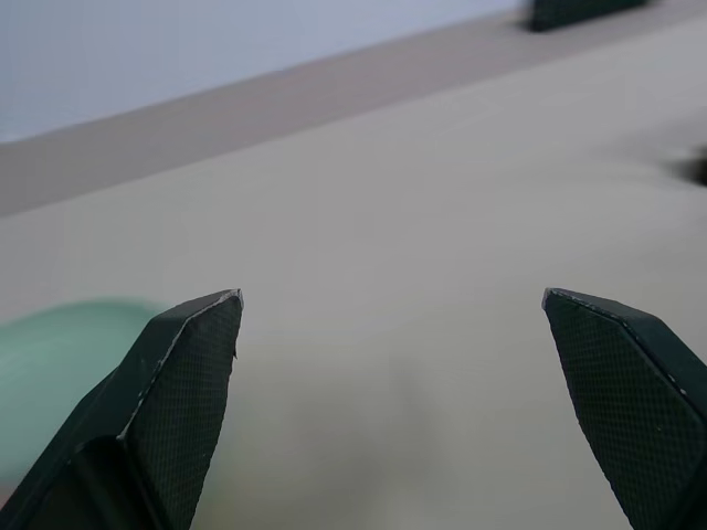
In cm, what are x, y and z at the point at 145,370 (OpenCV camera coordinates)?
(-3.1, 1.5, 6.3)

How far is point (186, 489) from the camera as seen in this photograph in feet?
0.227

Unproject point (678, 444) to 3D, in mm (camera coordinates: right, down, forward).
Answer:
(46, 25, 61)

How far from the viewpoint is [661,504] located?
2.53 inches

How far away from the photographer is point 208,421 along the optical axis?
3.11 inches

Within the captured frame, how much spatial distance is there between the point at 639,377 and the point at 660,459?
0.040ft

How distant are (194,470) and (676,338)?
0.082m

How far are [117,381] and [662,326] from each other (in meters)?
0.087

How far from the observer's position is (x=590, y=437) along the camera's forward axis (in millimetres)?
84

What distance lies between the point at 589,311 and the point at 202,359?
0.073 metres

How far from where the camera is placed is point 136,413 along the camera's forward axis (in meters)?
0.058

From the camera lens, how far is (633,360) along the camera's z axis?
0.228ft

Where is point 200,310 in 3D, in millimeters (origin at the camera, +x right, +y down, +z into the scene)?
(-28, 8, 79)

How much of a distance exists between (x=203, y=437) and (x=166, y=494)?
0.013 meters

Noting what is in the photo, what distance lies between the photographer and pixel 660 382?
2.51 inches

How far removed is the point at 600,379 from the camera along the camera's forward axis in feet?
0.262

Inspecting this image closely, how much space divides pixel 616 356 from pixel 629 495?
2.3 cm

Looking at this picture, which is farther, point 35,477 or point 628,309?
point 628,309

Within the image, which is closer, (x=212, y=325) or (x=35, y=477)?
(x=35, y=477)

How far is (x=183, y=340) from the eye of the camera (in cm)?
7.1
